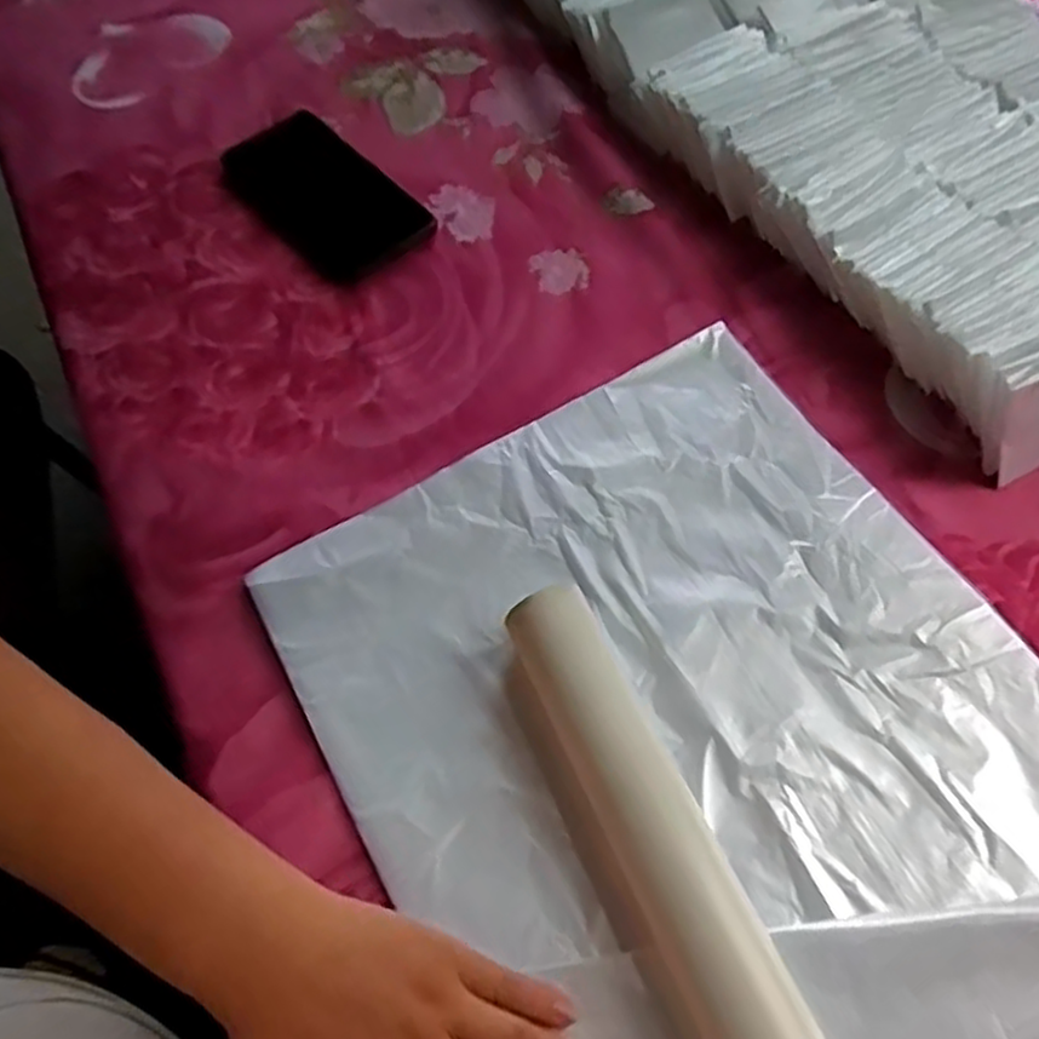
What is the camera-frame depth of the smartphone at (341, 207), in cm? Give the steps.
Edge pixels: (253, 134), (393, 260)
True size across the view ≈ 13.6 cm
Size in the image = √((393 - 253)² + (260 - 134)²) = 188 px
Focal length ≈ 840 px
Depth = focal length · true size / size in the image = 840 · 13.6 / 188 = 60.8 cm
